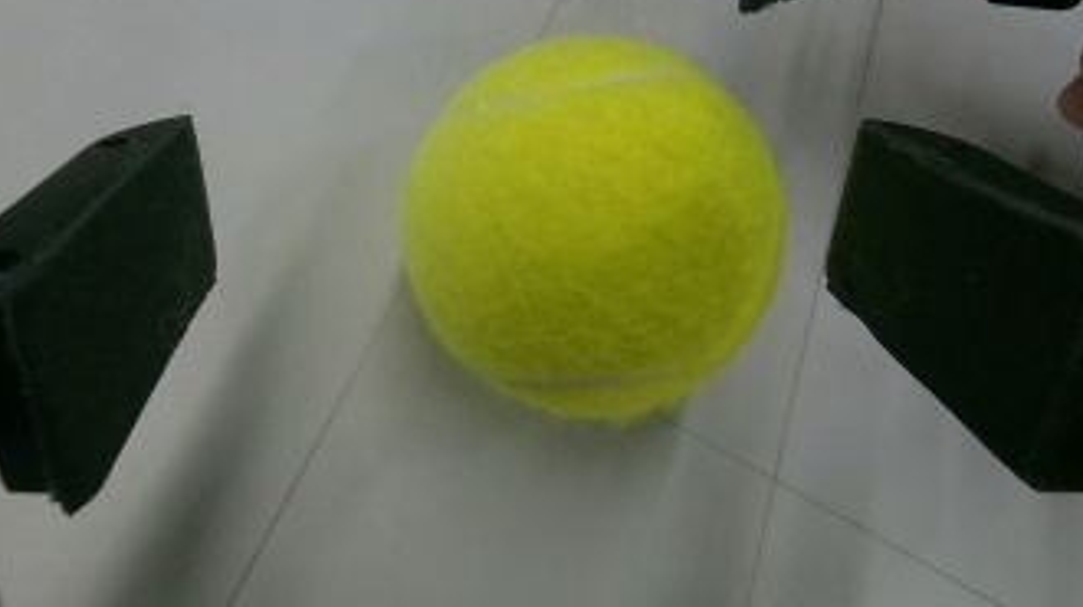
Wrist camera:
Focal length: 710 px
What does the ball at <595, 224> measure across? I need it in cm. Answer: about 6 cm
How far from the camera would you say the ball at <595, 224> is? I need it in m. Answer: about 0.10 m
